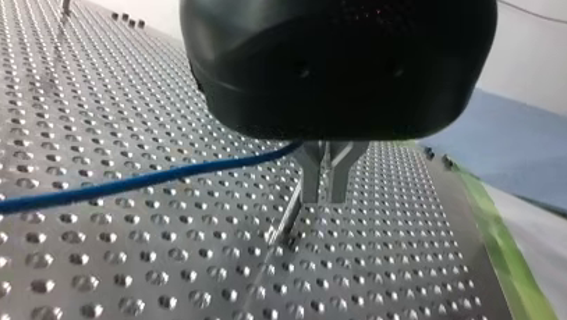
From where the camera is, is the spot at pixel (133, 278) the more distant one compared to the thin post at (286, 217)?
no
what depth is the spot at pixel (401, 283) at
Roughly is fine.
0.25 m
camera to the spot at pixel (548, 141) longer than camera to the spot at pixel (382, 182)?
yes
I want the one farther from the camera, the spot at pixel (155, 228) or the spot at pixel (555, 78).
the spot at pixel (555, 78)
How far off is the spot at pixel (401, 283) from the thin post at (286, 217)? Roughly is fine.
0.08 m
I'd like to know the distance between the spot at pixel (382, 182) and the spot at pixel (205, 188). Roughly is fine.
0.21 m
